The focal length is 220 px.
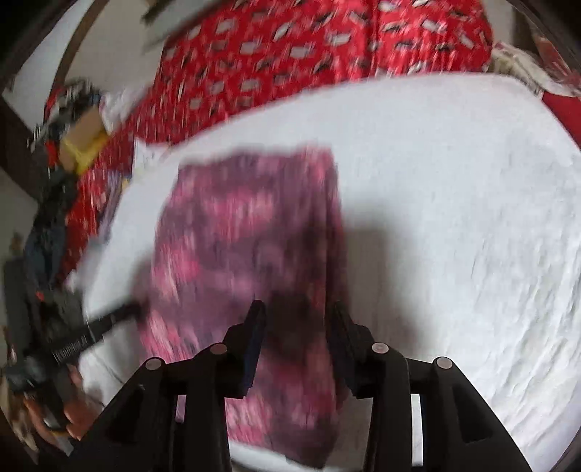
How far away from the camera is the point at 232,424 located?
122 mm

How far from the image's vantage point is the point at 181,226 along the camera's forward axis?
210 mm

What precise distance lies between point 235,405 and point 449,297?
17.0cm

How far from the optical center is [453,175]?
0.540 feet

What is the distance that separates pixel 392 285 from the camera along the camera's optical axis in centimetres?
14.5

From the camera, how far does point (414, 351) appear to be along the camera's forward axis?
0.121m

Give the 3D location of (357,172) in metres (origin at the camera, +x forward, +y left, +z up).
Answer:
(0.206, -0.062, 0.073)

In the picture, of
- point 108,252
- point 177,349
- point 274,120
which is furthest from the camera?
point 108,252

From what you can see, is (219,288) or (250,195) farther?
(250,195)

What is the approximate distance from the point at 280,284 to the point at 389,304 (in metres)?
0.078

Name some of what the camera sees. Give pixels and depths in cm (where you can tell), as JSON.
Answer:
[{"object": "red patterned bedspread", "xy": [309, 43]}, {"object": "white sheet", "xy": [454, 218], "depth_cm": 15.0}]

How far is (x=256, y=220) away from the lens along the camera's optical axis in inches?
7.52

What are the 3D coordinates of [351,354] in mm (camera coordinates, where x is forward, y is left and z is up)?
(75, -21, -40)

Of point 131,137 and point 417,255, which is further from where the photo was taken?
point 131,137

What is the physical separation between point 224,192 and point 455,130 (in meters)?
0.272

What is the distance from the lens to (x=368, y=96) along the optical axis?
278mm

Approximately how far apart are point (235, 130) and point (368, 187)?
0.360 metres

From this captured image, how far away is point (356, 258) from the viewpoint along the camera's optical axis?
0.537 feet
